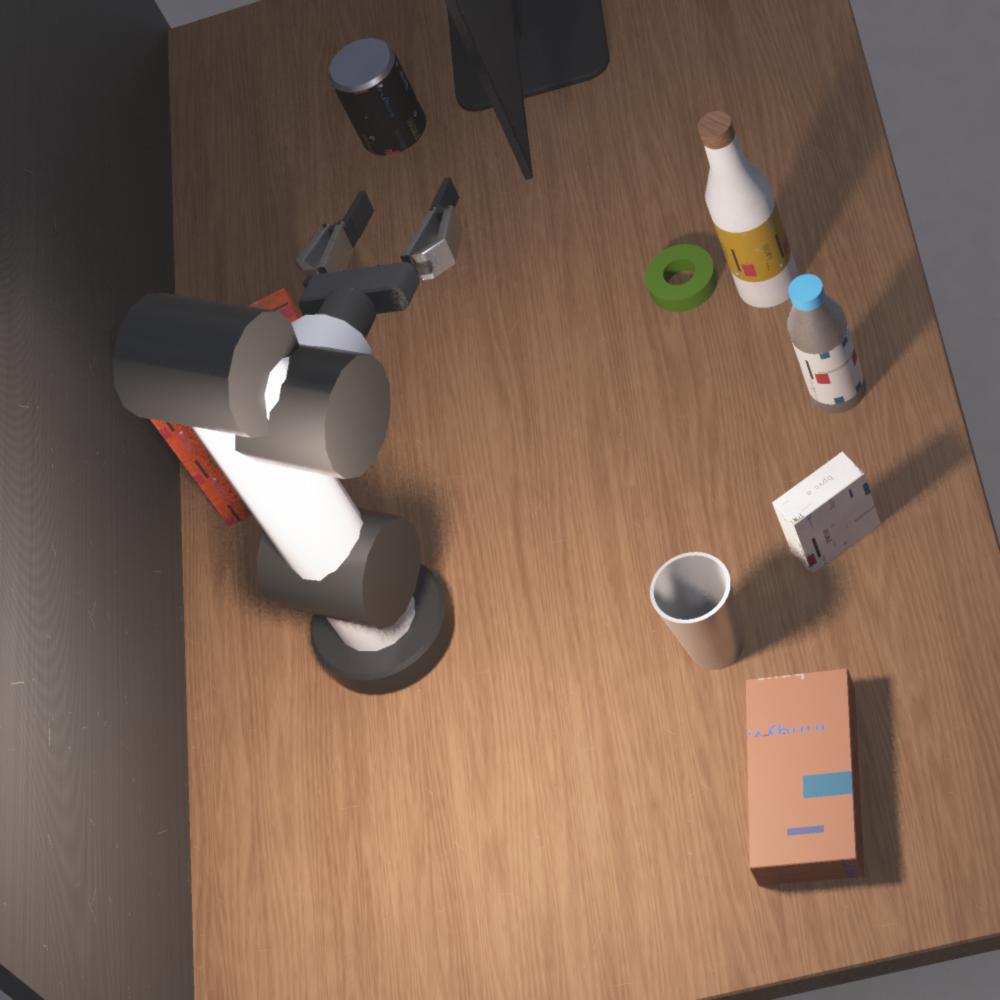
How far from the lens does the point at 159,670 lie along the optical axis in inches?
84.56

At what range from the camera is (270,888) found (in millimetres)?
2059

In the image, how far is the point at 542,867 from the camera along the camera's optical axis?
199.0 cm

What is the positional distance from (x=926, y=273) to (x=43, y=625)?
1729 millimetres

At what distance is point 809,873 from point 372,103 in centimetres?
97.1

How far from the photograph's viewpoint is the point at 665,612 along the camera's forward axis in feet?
6.57

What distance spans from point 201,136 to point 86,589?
0.76 m

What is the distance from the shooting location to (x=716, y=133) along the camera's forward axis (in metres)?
2.07

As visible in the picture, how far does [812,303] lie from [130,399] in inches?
23.77

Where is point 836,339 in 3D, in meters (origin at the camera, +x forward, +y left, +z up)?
(2.068, -0.296, 0.141)

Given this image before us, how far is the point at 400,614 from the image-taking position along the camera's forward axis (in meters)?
2.07

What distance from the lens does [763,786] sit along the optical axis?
6.323ft

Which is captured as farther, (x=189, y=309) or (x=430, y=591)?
(x=430, y=591)

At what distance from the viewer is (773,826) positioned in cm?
190.5

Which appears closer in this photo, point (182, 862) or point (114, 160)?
point (182, 862)

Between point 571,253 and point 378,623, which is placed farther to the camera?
point 571,253

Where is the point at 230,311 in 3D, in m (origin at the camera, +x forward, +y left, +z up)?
(1.798, 0.206, 0.144)
